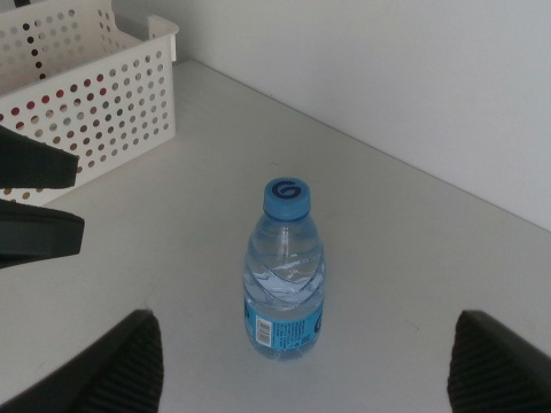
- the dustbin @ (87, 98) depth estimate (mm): 548
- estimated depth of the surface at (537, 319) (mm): 489
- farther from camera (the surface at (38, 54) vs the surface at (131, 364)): surface at (38, 54)
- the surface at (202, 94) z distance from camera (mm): 812
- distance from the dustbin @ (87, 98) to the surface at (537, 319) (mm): 499
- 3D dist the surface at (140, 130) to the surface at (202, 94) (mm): 201
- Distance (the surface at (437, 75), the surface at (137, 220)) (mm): 372
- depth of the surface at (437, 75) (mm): 571
